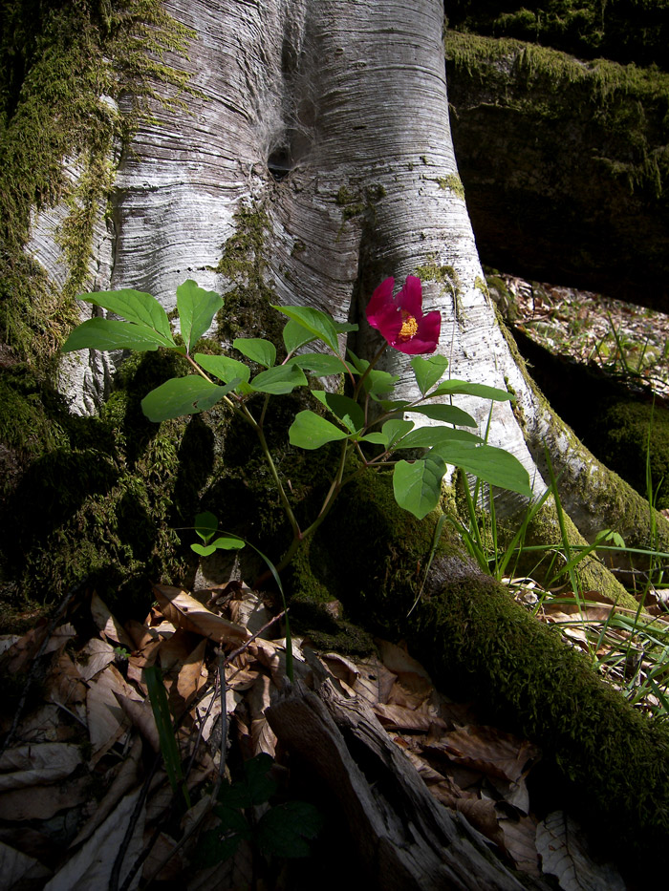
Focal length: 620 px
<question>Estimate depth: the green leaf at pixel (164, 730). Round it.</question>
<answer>46 centimetres</answer>
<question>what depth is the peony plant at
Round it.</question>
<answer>63 centimetres</answer>
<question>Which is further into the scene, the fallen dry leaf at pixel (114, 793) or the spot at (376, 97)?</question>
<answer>the spot at (376, 97)</answer>
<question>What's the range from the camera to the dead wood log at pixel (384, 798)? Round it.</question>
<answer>49 centimetres</answer>
